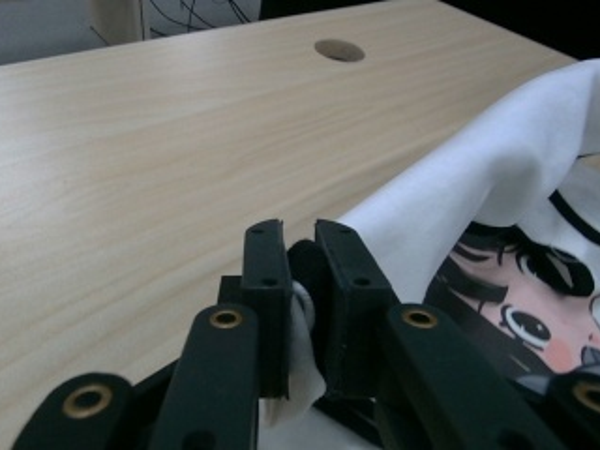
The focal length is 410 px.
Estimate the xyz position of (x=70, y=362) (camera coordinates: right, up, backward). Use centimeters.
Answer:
(-8.9, -5.4, -15.0)

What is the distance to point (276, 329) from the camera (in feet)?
0.251

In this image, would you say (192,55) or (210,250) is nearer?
(210,250)

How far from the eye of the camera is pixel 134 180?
0.734 ft

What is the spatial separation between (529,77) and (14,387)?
48.6 cm

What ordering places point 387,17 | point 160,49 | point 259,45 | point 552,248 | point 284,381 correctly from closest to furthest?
1. point 284,381
2. point 552,248
3. point 160,49
4. point 259,45
5. point 387,17

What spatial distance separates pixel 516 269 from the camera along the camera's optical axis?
8.87 inches

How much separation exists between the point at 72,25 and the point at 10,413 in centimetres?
218.6

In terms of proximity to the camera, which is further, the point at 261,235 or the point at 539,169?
the point at 539,169

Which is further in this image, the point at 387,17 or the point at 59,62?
the point at 387,17

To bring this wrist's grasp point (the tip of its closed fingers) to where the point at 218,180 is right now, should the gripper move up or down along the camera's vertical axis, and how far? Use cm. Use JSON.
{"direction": "up", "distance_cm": 3.4}

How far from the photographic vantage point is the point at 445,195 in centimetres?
15.4

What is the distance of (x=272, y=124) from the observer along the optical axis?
287 millimetres

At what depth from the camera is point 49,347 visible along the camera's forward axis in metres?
0.152

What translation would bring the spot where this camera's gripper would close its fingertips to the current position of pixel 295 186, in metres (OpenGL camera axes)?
(-0.003, 0.031, -0.132)

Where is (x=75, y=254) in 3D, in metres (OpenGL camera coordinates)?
(-0.106, -0.014, -0.183)

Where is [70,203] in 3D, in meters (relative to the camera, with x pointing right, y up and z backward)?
(-0.121, 0.011, -0.204)

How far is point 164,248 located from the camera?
0.642ft

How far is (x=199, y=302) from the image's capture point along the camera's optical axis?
0.179 m

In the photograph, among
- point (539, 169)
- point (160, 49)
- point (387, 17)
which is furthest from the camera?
point (387, 17)

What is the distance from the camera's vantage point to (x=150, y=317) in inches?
6.69

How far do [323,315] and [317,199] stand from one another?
15.7 centimetres

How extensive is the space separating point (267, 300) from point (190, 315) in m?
0.110

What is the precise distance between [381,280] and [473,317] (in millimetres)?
138

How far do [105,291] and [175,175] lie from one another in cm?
8.5

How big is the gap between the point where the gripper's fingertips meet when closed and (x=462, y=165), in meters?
0.087

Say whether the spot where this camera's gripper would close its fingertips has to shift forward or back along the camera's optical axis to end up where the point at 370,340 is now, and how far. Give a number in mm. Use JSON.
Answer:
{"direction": "back", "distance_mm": 36}
